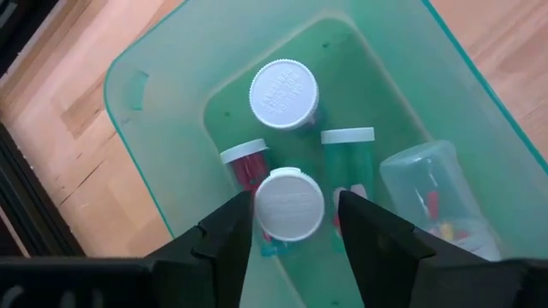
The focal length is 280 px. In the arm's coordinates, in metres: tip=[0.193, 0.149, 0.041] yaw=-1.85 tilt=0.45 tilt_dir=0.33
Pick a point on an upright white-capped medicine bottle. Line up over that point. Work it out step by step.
Upright white-capped medicine bottle: at (290, 205)
Where the gripper would land: (301, 204)
Gap right in the image ~ -0.005 m
Gap up in the image ~ 0.000 m
Image right, in the arm's axes = (cos(yaw), sin(yaw)) = (cos(-1.85), sin(-1.85)) = (-0.276, -0.961)
Image up, in the arm's axes = (-sin(yaw), cos(yaw)) = (0.961, -0.276)
Move = gap right * image right + gap up * image up = -0.005 * (-0.276, -0.961) + 0.000 * (0.961, -0.276) = (0.001, 0.005) m
New position = tip + move = (0.193, 0.149) + (0.001, 0.005) = (0.194, 0.154) m
Distance to move = sqrt(0.001**2 + 0.005**2) = 0.005 m
Lined up before moving (within 0.02 m)? 0.005 < 0.02, so yes
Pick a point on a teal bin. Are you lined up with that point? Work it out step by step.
Teal bin: at (146, 128)
Where the gripper would land: (301, 204)
Gap right in the image ~ -0.126 m
Gap up in the image ~ 0.042 m
Image right, in the arm's axes = (cos(yaw), sin(yaw)) = (cos(-1.85), sin(-1.85)) = (-0.276, -0.961)
Image up, in the arm's axes = (-sin(yaw), cos(yaw)) = (0.961, -0.276)
Move = gap right * image right + gap up * image up = -0.126 * (-0.276, -0.961) + 0.042 * (0.961, -0.276) = (0.075, 0.109) m
New position = tip + move = (0.193, 0.149) + (0.075, 0.109) = (0.268, 0.258) m
Distance to move = sqrt(0.075**2 + 0.109**2) = 0.132 m
Lined up (within 0.02 m)? 0.132 >= 0.02, so no
